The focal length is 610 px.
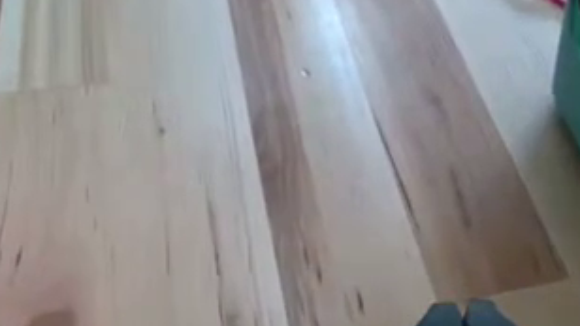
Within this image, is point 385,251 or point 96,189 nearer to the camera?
point 385,251

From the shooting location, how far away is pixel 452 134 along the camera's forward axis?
0.716 ft

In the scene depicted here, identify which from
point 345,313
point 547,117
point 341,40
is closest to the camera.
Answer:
point 345,313

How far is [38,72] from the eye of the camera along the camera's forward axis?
9.81 inches

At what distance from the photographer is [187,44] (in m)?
0.256

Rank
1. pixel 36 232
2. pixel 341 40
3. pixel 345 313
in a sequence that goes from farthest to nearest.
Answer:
pixel 341 40
pixel 36 232
pixel 345 313

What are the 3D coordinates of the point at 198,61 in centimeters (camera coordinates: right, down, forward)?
(-3.3, -3.8, 24.9)

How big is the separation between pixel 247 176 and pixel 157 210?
30 mm

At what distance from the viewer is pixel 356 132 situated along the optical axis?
8.72 inches

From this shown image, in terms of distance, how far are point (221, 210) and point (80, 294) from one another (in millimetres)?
47

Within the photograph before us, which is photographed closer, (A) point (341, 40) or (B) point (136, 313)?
(B) point (136, 313)

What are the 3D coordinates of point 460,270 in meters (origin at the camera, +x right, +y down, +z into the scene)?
(0.052, 0.033, 0.182)

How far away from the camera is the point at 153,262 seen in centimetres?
19.1

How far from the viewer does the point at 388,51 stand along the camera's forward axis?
9.84 inches

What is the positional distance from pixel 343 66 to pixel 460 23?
5.8 centimetres

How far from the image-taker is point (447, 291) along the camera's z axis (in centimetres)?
17.7

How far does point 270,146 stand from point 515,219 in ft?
0.287

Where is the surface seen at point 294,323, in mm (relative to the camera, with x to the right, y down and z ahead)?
(1, 46, 175)

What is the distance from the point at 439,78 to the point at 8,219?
0.156m

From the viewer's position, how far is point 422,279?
0.181 meters

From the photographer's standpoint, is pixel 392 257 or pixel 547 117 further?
pixel 547 117

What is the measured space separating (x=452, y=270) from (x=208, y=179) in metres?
0.086

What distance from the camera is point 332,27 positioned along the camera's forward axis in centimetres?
26.1
